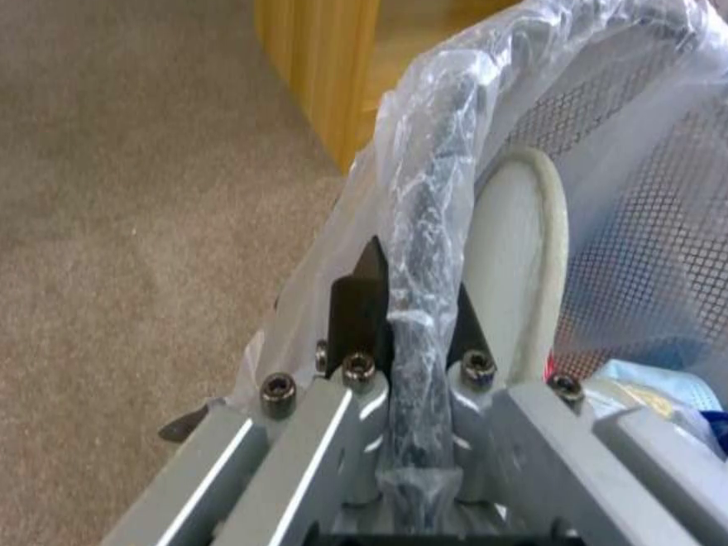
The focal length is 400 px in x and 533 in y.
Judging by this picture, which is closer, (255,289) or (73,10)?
(255,289)

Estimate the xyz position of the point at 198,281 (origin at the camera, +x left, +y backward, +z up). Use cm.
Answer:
(20.0, -48.3, -0.8)

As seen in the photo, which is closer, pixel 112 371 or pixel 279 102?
pixel 112 371

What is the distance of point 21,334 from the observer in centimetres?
41.1

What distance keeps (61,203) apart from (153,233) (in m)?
0.12

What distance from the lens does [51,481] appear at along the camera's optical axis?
0.35 meters

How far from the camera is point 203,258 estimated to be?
50.2cm

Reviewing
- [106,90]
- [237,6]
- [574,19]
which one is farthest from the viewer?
[237,6]

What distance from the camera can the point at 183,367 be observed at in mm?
426

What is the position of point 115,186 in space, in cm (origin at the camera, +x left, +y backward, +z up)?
(33.8, -53.5, 8.8)

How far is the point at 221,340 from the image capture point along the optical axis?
450mm

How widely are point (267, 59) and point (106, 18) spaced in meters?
0.30

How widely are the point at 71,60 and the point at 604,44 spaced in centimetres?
78.8

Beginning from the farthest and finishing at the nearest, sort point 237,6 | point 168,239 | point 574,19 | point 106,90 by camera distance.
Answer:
point 237,6 > point 106,90 > point 168,239 > point 574,19

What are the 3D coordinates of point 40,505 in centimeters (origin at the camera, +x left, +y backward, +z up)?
(28.2, -33.9, -15.2)

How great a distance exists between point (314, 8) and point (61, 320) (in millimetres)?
447

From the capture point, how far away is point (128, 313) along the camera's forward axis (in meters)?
0.45

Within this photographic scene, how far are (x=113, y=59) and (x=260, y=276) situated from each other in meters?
0.44

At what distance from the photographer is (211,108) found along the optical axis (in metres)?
0.65

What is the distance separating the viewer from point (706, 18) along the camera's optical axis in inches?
5.91

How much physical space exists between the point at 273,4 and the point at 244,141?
0.686ft

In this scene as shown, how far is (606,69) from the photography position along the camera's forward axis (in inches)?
6.39

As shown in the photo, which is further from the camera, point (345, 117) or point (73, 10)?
point (73, 10)
